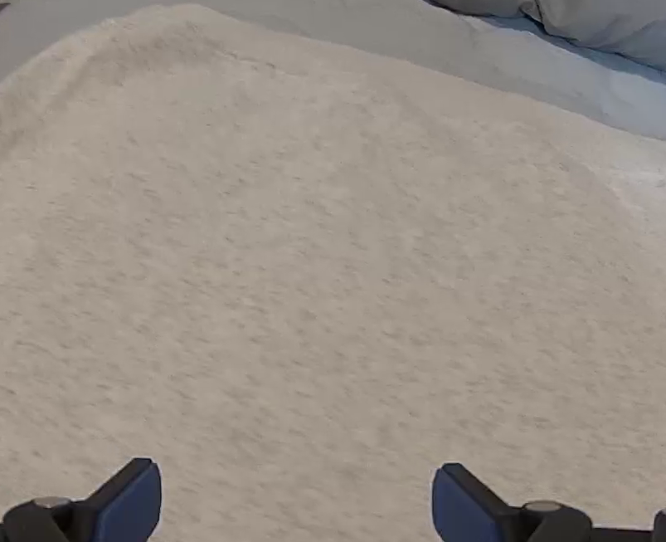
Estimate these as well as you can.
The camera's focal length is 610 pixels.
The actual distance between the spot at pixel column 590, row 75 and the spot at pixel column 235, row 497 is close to 18.6 inches.
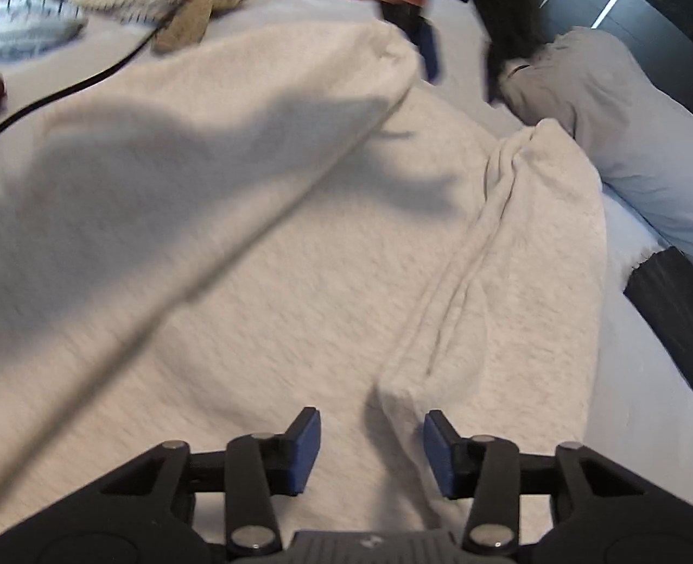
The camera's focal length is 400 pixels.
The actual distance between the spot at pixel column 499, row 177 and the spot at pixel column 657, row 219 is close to 14.7 inches.
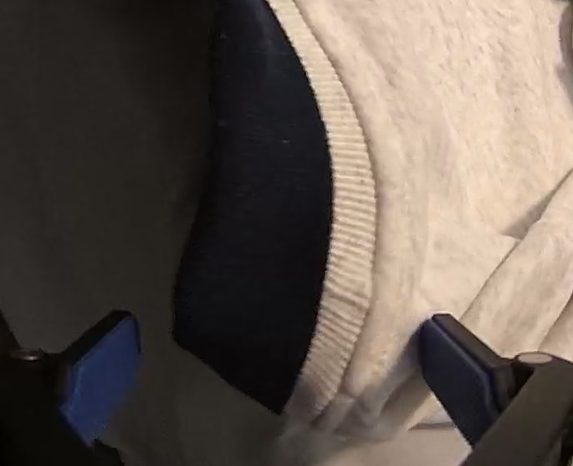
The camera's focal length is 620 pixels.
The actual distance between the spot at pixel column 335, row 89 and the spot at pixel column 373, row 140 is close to 0.6 inches.
